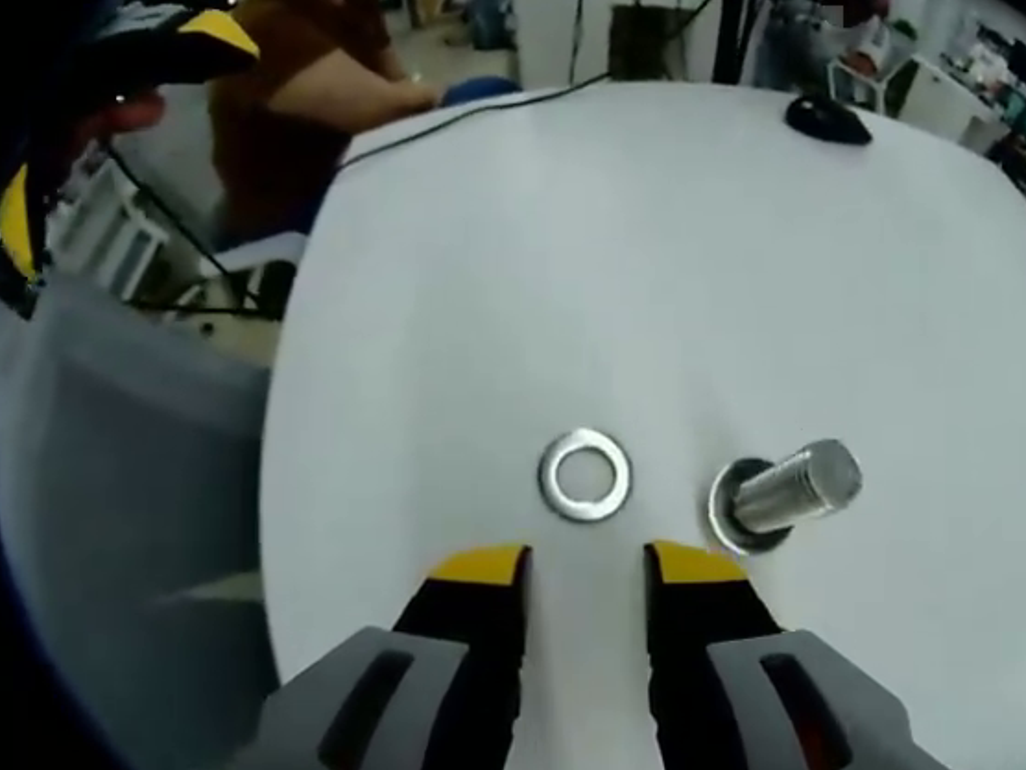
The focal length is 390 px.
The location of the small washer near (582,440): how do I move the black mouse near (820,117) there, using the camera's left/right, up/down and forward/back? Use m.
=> 0.226m to the left, 0.265m down, 0.098m back
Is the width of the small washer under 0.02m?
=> No
